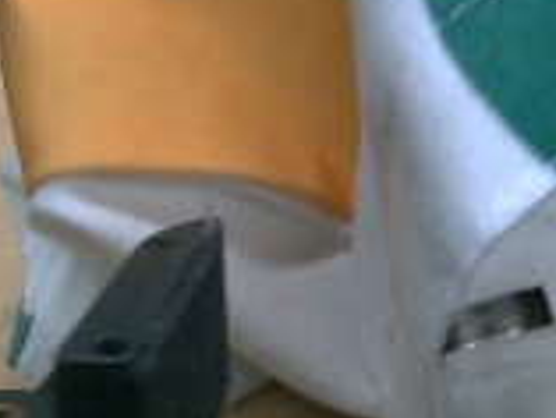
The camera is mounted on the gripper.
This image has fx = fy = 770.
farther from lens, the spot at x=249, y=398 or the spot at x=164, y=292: the spot at x=249, y=398
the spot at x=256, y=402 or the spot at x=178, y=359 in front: the spot at x=178, y=359
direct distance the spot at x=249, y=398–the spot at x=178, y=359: 14 cm
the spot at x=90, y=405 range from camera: 7 cm
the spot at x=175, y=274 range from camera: 9 cm
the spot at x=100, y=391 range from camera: 7 cm
